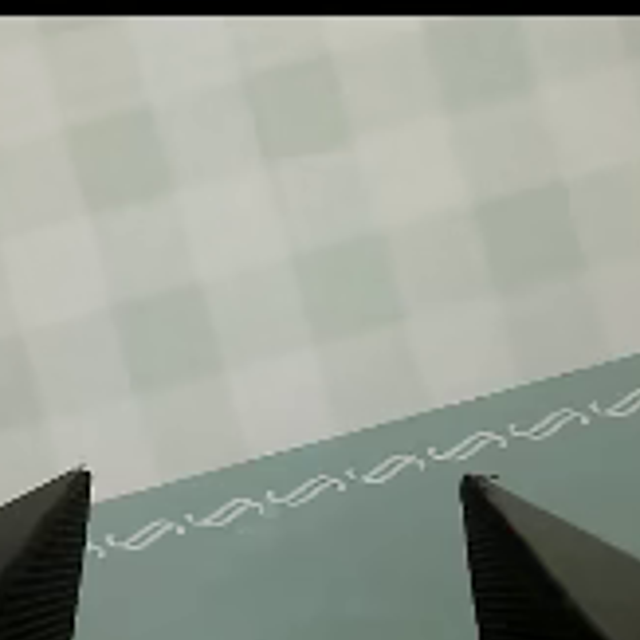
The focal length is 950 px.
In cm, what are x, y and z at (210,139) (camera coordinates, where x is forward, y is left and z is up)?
(39.7, 4.6, 7.6)

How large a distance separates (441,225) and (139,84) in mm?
140

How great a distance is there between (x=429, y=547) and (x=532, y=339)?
96mm

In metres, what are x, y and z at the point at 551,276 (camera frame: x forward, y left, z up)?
(0.395, -0.096, 0.018)

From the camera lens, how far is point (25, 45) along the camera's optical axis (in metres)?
0.399

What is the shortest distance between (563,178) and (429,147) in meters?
0.057

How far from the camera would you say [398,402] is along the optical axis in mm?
391

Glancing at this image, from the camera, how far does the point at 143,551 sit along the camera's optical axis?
0.386 m

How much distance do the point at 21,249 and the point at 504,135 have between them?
0.207 meters

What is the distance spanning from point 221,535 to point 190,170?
0.502 ft

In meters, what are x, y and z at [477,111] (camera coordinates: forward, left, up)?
(0.398, -0.065, 0.086)

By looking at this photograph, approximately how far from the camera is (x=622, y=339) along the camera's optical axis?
0.394 meters

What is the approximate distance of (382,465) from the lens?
390mm

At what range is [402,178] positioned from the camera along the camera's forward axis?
1.301ft

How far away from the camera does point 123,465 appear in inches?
15.30

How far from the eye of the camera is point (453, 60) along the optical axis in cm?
39.9

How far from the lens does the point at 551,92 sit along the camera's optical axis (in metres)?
0.399
